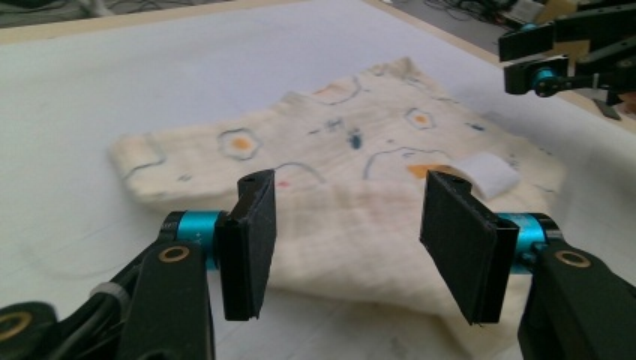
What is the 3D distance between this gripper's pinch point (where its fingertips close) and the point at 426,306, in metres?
0.074

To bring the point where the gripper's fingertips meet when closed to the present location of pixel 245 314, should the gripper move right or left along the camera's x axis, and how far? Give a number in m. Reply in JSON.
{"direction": "left", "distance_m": 0.027}

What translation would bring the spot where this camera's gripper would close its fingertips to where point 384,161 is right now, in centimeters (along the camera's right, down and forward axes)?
(3.8, -1.9, 11.9)

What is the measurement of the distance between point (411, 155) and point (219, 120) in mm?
142

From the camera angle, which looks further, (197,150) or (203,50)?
(203,50)

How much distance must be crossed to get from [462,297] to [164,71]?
268 millimetres

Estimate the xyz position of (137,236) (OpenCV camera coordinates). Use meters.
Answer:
(-0.087, 0.028, 0.157)

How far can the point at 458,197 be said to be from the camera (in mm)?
85

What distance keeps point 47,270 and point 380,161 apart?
0.192 metres

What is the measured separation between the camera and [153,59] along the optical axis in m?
0.270

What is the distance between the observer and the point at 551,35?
10.21 inches

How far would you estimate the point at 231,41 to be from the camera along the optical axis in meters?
0.319

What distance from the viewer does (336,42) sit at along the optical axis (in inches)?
14.28

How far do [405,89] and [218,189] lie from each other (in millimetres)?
216

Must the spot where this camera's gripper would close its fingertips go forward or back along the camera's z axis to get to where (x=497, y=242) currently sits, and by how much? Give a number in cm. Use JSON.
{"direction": "back", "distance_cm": 4.4}

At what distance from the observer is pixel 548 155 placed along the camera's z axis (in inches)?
10.77

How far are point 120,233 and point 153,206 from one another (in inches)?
0.81

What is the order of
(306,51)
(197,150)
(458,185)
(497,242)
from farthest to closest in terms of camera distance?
(306,51)
(197,150)
(458,185)
(497,242)

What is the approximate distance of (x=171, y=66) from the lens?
26.8 centimetres

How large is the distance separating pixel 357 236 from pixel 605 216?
7.98 inches

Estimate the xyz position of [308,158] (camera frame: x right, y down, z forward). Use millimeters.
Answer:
(-6, -14, 219)

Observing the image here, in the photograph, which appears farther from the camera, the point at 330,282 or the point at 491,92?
the point at 491,92

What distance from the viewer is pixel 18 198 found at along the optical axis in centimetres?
15.9

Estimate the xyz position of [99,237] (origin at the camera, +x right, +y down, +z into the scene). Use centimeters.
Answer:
(-10.3, 2.8, 15.3)

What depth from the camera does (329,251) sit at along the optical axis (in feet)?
0.510

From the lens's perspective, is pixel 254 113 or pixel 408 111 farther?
pixel 408 111

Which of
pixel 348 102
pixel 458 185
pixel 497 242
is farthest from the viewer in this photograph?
pixel 348 102
